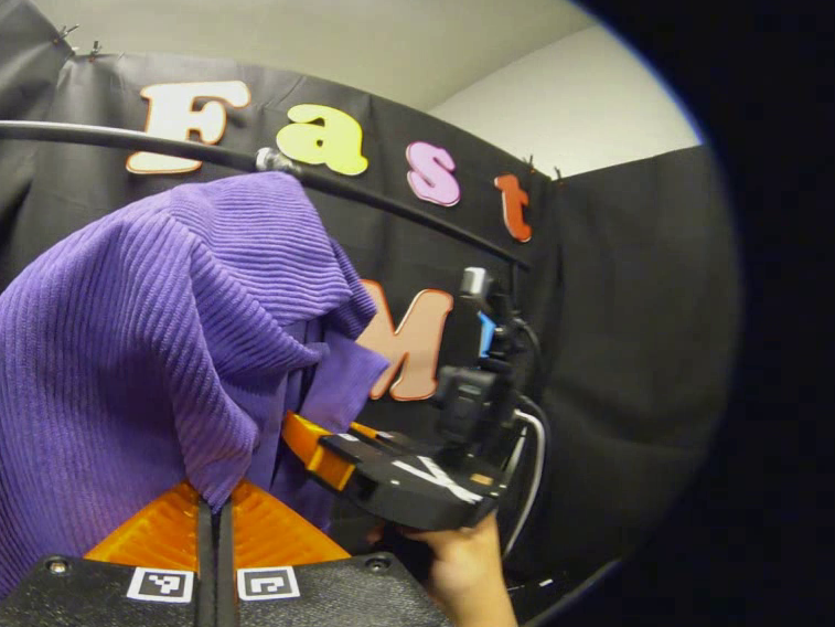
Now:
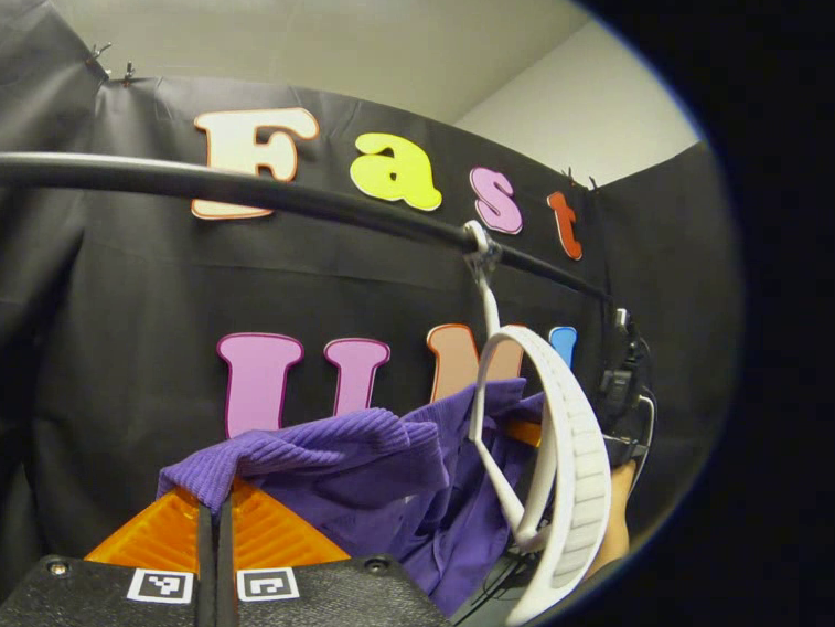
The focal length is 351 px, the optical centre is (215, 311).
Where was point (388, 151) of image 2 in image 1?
[319, 121]
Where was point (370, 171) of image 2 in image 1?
[296, 138]
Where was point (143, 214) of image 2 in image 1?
[85, 169]
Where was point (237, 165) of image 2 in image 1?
[171, 128]
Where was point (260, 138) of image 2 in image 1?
[196, 106]
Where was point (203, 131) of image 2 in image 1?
[147, 100]
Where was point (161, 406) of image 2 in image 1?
hidden
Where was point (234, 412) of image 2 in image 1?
hidden
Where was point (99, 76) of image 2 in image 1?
[66, 53]
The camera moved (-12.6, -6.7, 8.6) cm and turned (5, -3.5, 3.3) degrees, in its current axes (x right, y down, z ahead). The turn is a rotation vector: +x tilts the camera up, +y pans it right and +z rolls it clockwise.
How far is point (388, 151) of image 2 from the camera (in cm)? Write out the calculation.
In image 1: (319, 121)
Lens distortion: too large to triangulate
Depth ~ 68.6 cm
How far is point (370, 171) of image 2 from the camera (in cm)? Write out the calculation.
In image 1: (296, 138)
Lens distortion: too large to triangulate
Depth ~ 66.3 cm
